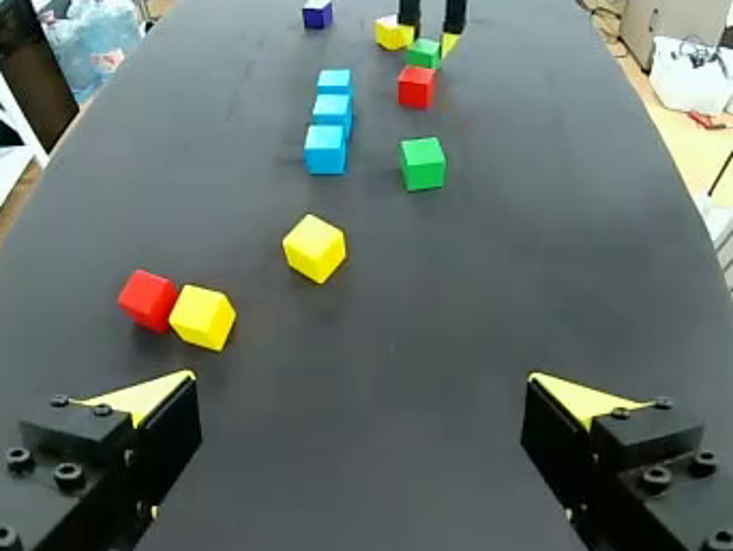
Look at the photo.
Q1. Report the depth value at point (684, 311). Give it in cm. Answer in JSON.
A1. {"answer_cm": 28.5}

Q2. Report the depth value at point (316, 273). Give it in cm. Answer in JSON.
A2. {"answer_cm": 31.0}

Q3. Report the depth value at point (614, 76). Give it in cm. Answer in JSON.
A3. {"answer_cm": 45.6}

Q4. Report the depth value at point (48, 187). Give it in cm. Answer in JSON.
A4. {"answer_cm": 38.8}

Q5. Report the depth value at point (408, 537). Give it in cm. Answer in JSON.
A5. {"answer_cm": 22.4}

